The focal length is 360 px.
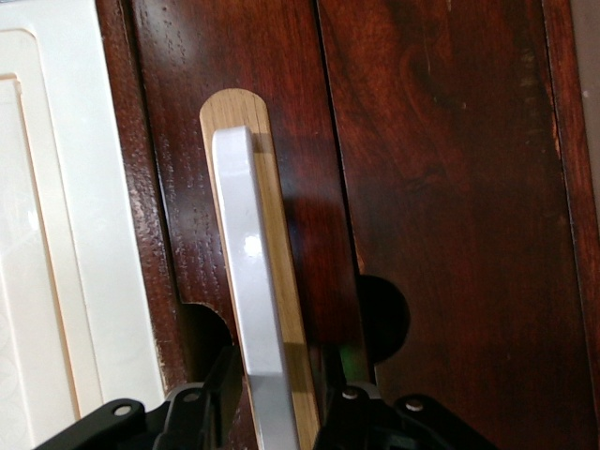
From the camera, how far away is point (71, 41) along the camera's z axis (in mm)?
154

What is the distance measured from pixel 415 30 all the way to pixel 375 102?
0.113ft

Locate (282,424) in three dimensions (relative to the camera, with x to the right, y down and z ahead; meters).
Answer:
(-0.007, 0.069, 0.129)

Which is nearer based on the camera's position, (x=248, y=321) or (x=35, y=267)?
(x=248, y=321)

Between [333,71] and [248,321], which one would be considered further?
[333,71]

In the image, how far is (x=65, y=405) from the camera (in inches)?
6.46

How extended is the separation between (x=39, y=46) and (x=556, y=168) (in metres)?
0.227

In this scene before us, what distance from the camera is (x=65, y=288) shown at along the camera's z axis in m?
0.161

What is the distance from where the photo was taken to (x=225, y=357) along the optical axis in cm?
14.4

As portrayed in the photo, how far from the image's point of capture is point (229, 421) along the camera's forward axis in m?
0.142

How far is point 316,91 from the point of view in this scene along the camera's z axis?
0.154 meters

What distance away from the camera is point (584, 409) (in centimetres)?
16.3

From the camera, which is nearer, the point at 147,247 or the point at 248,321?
the point at 248,321

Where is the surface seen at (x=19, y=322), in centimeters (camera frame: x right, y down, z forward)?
(-12.7, 4.1, 16.2)

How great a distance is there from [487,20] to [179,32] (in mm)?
130

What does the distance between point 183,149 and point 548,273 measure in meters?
0.169

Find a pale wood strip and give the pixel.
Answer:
(281, 281)

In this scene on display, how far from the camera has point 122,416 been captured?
103 millimetres
